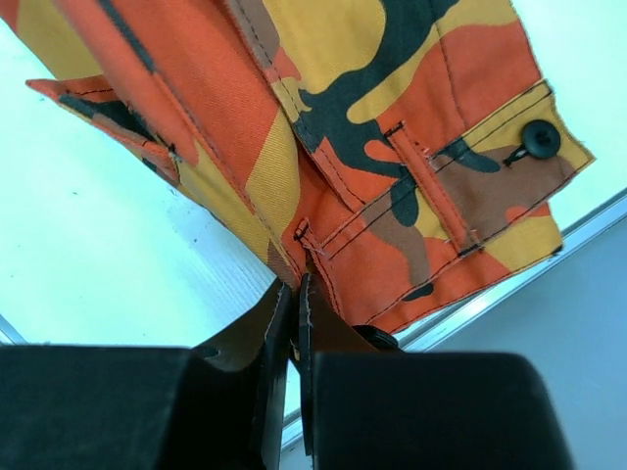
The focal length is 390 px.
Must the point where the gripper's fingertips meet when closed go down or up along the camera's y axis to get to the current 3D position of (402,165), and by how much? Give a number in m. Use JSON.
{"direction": "up", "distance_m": 0.053}

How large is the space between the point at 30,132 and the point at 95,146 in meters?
0.04

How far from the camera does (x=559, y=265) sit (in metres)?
0.23

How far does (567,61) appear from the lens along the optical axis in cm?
19.9

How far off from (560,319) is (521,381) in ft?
0.73

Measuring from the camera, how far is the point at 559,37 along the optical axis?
0.20m

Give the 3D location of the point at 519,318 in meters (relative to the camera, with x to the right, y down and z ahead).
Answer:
(0.124, 0.047, 0.228)

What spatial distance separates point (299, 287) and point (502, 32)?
0.15 metres

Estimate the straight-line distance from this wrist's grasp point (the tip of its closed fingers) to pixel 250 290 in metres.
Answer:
0.08

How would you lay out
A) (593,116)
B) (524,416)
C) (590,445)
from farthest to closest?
1. (593,116)
2. (590,445)
3. (524,416)

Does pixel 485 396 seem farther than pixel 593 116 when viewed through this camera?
No

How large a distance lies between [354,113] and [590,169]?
14.1 cm

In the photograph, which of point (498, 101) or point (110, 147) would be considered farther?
point (110, 147)

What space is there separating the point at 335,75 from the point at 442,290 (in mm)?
113

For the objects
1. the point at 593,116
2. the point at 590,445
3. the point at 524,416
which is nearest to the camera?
the point at 524,416

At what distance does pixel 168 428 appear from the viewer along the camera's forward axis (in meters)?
0.03

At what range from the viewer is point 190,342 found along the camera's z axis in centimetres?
23.0

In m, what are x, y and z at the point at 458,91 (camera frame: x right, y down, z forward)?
(0.066, -0.069, 0.175)

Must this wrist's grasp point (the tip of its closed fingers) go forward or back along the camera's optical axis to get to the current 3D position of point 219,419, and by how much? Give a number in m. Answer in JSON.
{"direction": "back", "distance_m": 0.107}

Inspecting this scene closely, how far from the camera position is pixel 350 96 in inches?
6.93

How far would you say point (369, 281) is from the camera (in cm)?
18.5

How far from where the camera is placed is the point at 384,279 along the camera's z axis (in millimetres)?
186

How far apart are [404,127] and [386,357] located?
166 millimetres

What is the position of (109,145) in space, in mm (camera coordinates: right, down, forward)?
(-111, -52, 206)

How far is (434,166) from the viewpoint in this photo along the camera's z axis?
0.599 ft

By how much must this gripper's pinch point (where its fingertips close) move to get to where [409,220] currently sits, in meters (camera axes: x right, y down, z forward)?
(0.053, -0.026, 0.038)

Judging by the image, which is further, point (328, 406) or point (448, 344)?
point (448, 344)
